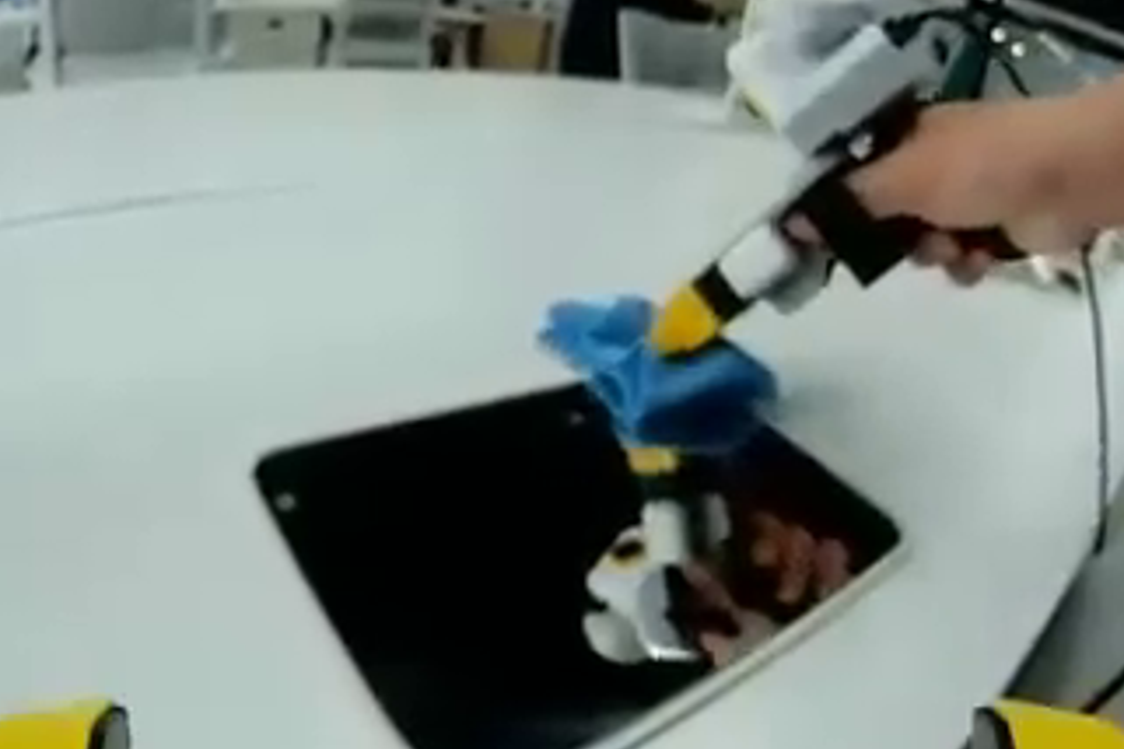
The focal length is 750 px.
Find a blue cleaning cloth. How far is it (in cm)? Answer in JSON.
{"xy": [695, 404], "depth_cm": 34.2}
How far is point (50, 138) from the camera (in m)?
0.648
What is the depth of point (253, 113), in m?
0.800
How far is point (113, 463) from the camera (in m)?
0.257
